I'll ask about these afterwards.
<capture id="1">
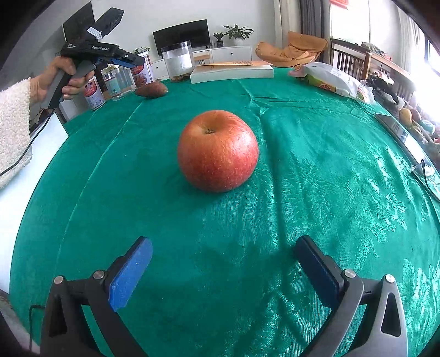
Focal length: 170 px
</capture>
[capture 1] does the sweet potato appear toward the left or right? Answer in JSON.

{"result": "left"}

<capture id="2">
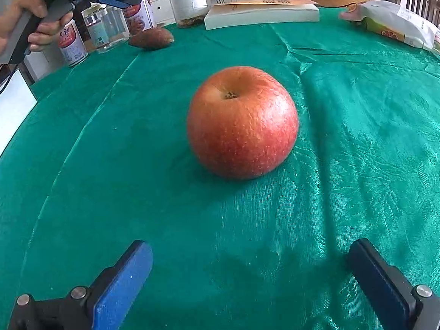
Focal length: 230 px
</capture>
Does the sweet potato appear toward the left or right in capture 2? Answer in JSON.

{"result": "left"}

